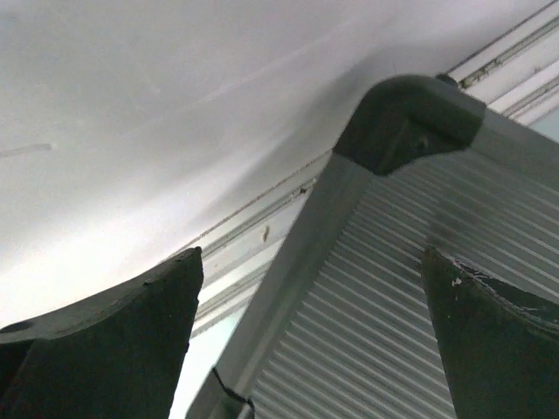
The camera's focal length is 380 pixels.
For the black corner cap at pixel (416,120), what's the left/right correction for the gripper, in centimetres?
right: 4.4 cm
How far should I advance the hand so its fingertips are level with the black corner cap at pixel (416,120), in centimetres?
4.8 cm
